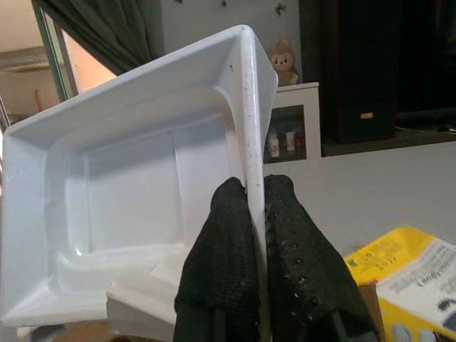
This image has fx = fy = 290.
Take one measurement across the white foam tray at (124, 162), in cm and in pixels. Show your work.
Physical span: about 9.3 cm
Edge pixels: (95, 88), (162, 258)
Apparent span = sqrt((162 - 95)^2 + (258 - 88)^2) = 183 px
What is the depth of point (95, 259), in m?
0.181
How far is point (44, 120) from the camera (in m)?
0.170
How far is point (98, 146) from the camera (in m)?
0.190
